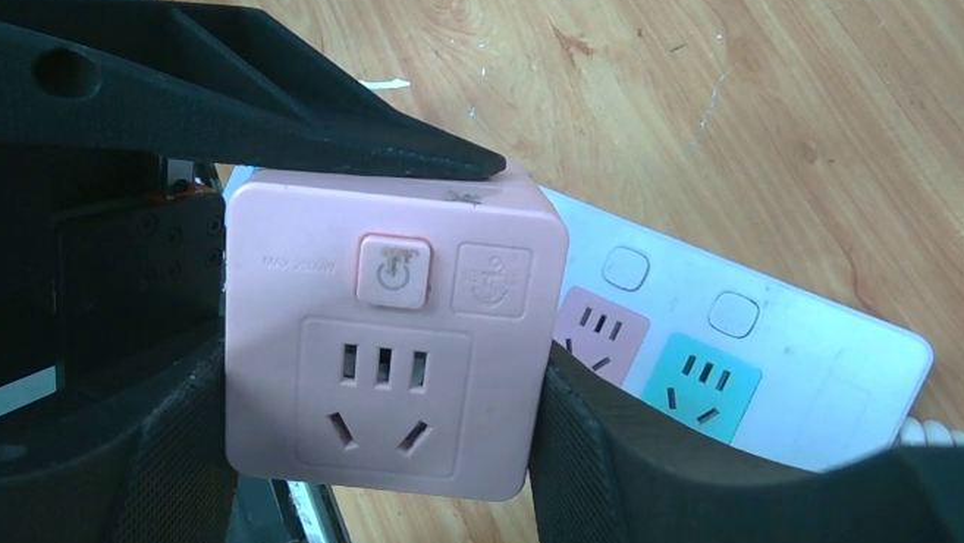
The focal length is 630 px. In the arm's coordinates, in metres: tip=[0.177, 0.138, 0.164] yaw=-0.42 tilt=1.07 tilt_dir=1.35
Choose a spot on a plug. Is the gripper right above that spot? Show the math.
Plug: pixel (393, 278)
Where the gripper would land: (510, 351)
Offset right in the image: about 0.017 m (measured parallel to the ground, though from here the point appears left of the landing spot)
Offset up in the image: about 0.008 m
Image right, in the arm's axes = (cos(yaw), sin(yaw)) = (cos(-0.42), sin(-0.42)) = (0.913, -0.408)
Image up, in the arm's axes = (-sin(yaw), cos(yaw)) = (0.408, 0.913)
Move = offset right * image right + offset up * image up = 0.017 * (0.913, -0.408) + 0.008 * (0.408, 0.913) = (0.019, 0.000) m
Target = tip + move = (0.177, 0.138) + (0.019, 0.000) = (0.196, 0.138) m
Length of the move = sqrt(0.019^2 + 0.000^2) = 0.019 m
Lined up (within 0.02 m)? 0.019 < 0.02, so yes
